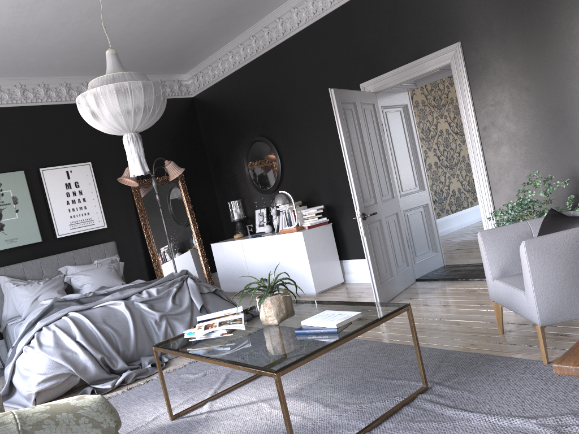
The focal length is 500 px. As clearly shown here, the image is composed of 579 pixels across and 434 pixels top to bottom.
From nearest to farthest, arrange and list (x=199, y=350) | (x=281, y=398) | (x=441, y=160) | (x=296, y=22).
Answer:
(x=281, y=398)
(x=199, y=350)
(x=296, y=22)
(x=441, y=160)

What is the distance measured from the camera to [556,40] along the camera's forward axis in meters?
4.46

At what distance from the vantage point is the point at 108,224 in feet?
26.1

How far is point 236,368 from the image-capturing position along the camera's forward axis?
270 cm

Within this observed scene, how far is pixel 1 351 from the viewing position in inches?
270

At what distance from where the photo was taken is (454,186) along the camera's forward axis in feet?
32.9

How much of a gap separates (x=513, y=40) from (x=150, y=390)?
4606mm

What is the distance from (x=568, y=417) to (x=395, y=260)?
3.46 metres

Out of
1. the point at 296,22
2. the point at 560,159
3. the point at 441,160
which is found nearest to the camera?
the point at 560,159

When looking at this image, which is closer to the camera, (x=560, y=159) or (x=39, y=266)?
(x=560, y=159)

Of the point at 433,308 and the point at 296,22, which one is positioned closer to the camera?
the point at 433,308

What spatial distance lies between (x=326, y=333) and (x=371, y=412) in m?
0.60

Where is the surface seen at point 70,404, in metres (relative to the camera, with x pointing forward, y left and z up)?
(1.40, 0.61, -0.50)

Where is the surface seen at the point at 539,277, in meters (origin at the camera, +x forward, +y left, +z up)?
(3.03, -1.51, -0.31)

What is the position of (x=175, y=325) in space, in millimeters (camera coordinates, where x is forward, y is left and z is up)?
(5424, 1239, -1063)

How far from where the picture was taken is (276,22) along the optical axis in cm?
700

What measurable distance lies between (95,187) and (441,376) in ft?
20.6

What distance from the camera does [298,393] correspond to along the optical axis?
3534 mm

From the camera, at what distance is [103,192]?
7951 millimetres

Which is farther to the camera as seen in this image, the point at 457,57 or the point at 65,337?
the point at 457,57

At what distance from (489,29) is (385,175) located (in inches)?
74.1

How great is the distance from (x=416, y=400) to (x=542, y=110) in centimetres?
314

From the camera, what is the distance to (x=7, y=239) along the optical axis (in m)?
7.00
